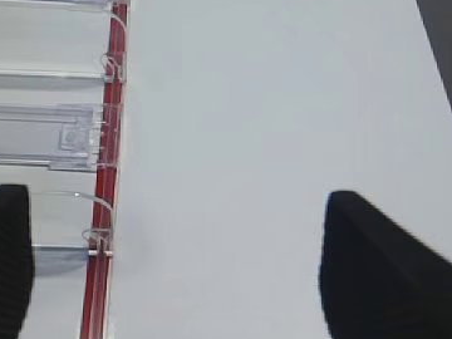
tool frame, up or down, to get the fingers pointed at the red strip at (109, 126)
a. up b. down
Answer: b
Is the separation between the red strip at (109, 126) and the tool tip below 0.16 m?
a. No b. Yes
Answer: a
